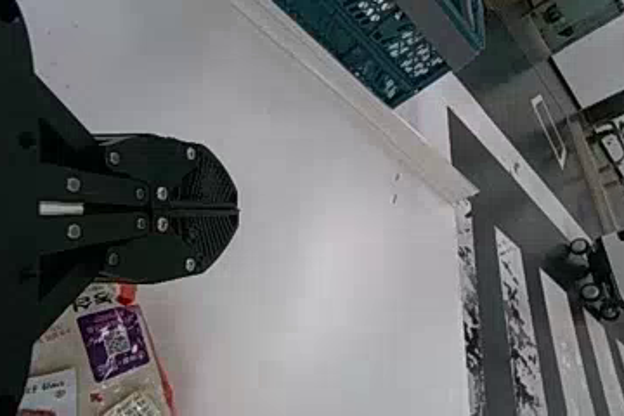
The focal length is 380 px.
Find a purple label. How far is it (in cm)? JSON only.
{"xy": [111, 333], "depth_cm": 20.3}
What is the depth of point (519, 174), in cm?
368.6
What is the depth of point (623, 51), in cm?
850.8
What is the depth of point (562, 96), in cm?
815.9
